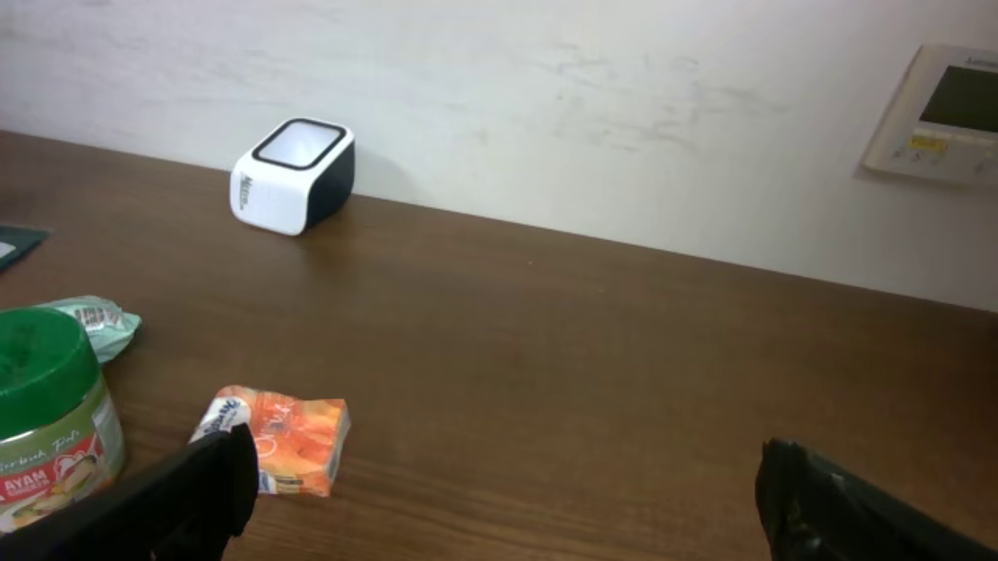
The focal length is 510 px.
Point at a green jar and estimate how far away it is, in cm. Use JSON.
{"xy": [60, 427], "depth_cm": 21.5}
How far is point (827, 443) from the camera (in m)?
0.363
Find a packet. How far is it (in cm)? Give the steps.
Position in the image: (300, 427)
Opposite edges: (262, 491), (275, 394)
Apparent size = sqrt((275 - 262)**2 + (491 - 394)**2) = 98 px
Actual size ~ 5.3 cm
Depth = focal length * actual size / apparent size = 510 * 5.3 / 98 = 27.6 cm
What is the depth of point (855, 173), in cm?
55.5
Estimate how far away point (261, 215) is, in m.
0.516
